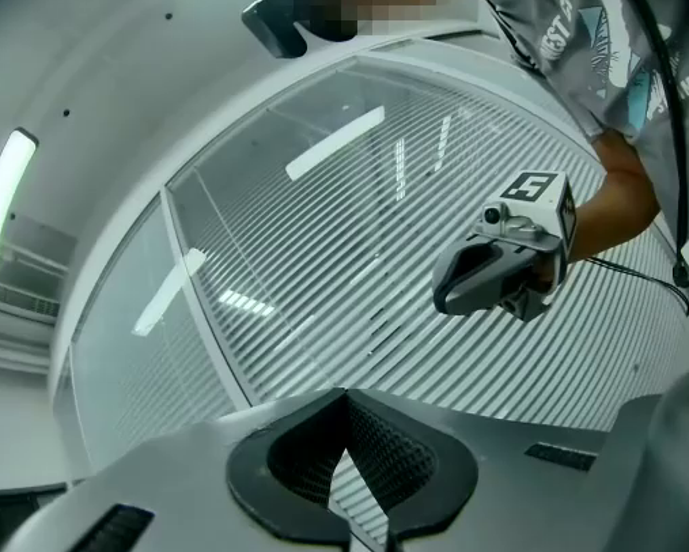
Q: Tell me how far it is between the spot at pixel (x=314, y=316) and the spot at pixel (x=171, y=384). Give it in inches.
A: 18in.
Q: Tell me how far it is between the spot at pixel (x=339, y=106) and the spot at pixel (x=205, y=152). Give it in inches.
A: 23in.
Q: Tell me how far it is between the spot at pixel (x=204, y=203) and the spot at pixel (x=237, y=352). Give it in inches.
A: 20in.
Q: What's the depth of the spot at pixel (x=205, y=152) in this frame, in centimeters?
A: 71cm.
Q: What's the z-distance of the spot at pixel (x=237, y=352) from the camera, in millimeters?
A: 386mm.
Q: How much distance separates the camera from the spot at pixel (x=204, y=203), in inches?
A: 23in.
